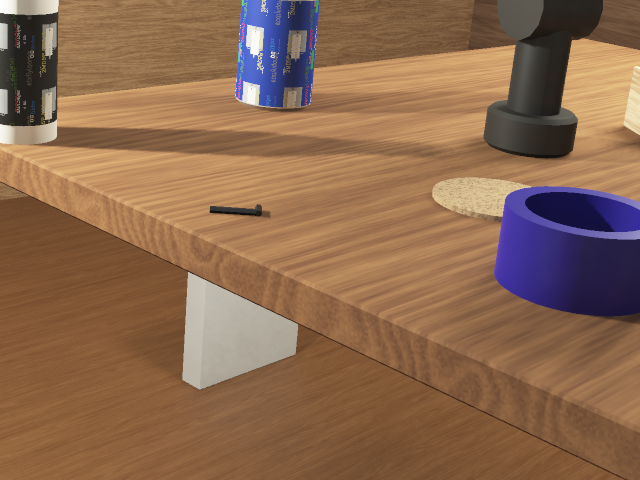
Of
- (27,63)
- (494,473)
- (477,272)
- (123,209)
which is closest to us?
(477,272)

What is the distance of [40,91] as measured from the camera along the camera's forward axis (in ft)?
2.883

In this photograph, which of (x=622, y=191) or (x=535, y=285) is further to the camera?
(x=622, y=191)

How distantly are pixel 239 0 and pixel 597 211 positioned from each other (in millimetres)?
3115

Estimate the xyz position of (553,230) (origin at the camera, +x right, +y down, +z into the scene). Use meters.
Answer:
(0.135, -0.005, 0.649)

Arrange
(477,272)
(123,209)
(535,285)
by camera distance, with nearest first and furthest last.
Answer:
1. (535,285)
2. (477,272)
3. (123,209)

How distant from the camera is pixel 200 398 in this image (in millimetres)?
2293

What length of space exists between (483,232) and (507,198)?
8.8cm

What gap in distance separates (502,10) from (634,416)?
0.530 metres

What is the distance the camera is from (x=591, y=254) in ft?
2.114

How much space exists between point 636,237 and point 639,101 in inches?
19.86

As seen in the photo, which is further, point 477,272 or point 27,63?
point 27,63

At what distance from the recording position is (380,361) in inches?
25.08

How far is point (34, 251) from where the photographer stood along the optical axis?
297.6 cm

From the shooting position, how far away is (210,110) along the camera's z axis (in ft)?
3.440

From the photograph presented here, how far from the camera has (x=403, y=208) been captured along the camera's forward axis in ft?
2.685

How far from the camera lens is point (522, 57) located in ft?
3.230

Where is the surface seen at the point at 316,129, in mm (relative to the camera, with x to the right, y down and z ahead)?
(-3, -100, 1016)

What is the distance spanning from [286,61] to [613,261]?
0.485 metres

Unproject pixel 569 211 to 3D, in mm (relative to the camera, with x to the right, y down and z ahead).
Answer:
(162, -18, 728)

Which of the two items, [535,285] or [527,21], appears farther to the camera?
[527,21]

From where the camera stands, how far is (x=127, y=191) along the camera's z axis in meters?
0.798

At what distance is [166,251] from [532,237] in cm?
24.7
